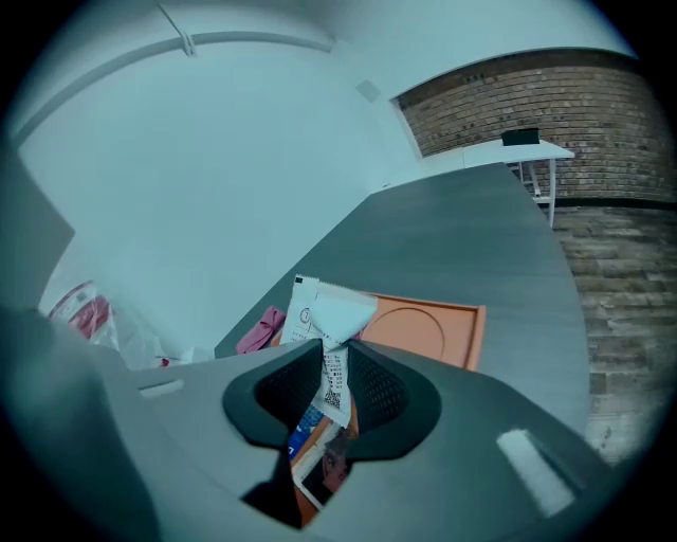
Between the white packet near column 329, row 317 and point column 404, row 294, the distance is 19.1 cm.
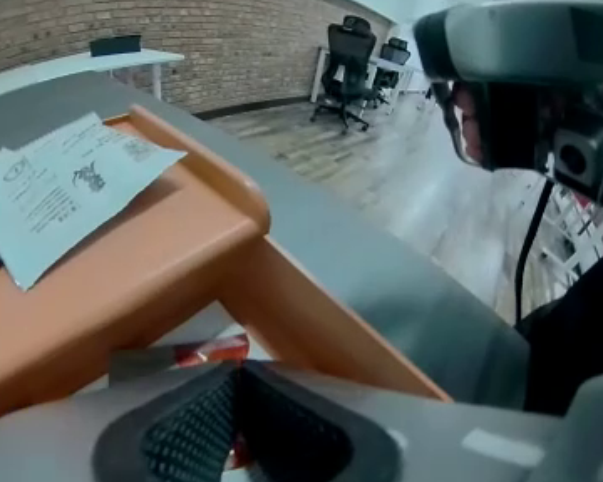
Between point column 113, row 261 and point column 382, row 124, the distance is 334.8 cm.
